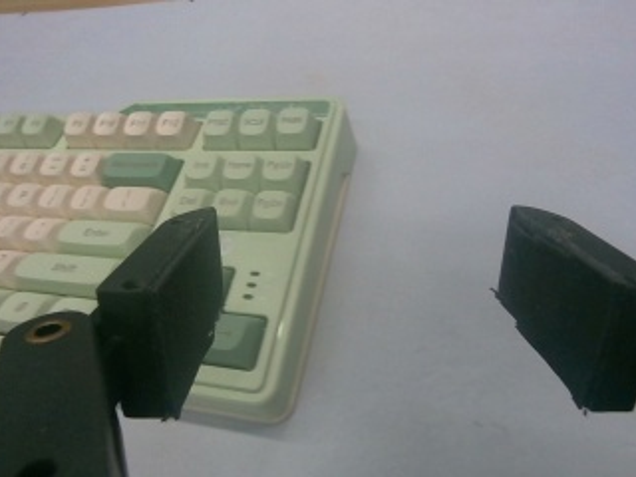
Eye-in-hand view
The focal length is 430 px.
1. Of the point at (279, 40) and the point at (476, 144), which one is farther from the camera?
The point at (279, 40)
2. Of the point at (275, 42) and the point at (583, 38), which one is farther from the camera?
The point at (275, 42)
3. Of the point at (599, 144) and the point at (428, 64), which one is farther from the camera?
The point at (428, 64)
